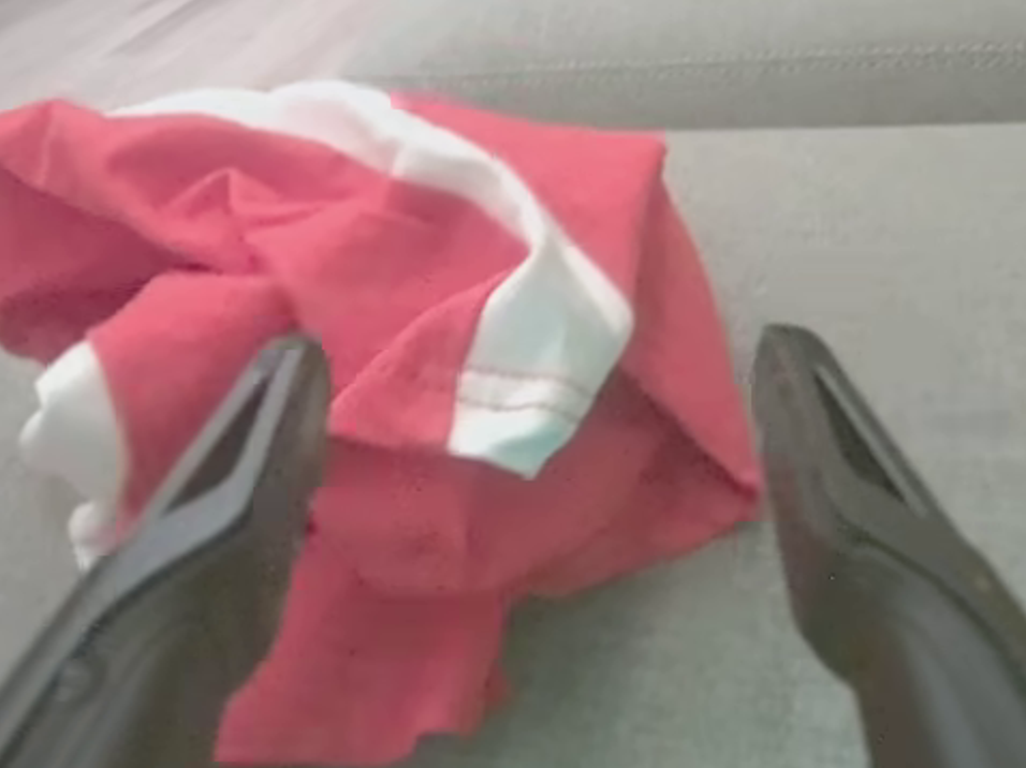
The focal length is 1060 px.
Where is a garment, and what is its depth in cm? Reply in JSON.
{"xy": [447, 234], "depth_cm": 18.8}
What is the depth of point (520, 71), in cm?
60.2
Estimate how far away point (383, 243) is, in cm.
18.7
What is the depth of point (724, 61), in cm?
56.1
